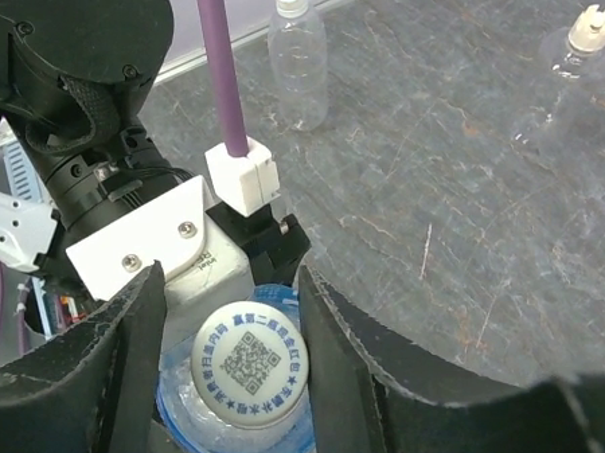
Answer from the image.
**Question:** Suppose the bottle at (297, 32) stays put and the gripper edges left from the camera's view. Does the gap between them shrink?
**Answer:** no

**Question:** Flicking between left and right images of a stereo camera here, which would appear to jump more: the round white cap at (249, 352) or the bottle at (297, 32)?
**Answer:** the round white cap

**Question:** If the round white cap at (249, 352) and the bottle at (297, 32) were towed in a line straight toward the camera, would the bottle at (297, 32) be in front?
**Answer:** no

